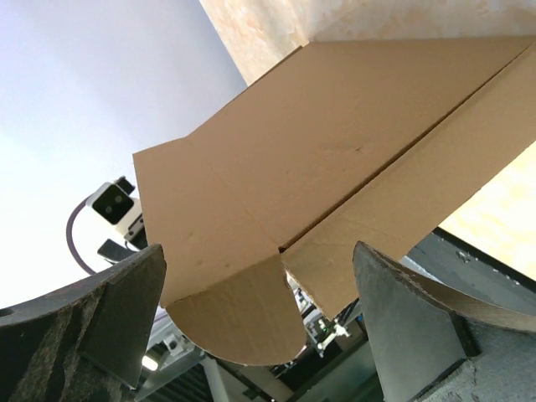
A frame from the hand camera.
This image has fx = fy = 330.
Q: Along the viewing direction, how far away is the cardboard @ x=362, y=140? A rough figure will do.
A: about 7 in
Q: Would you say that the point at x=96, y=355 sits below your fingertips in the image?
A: yes
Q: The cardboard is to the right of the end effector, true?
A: yes
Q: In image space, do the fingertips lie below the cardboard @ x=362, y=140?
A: yes
